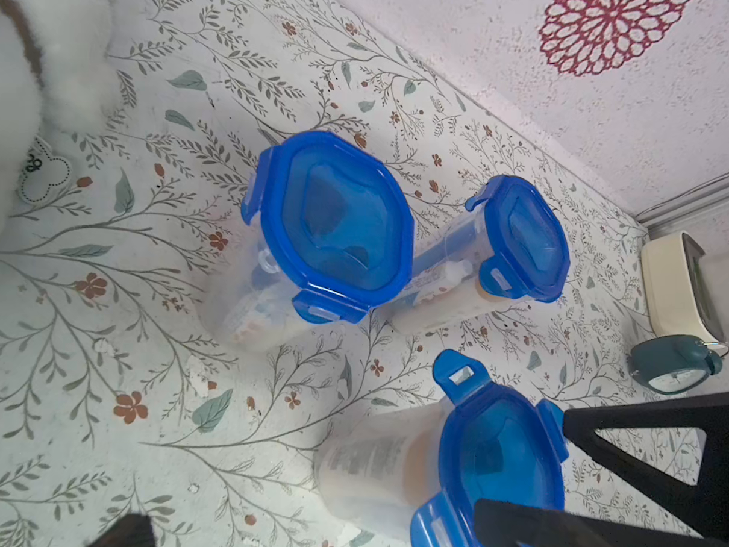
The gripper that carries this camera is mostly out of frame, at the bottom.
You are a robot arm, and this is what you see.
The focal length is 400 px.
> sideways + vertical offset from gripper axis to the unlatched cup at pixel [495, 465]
66 mm to the right; 65 mm down
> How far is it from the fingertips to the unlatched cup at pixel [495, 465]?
roughly 121 mm
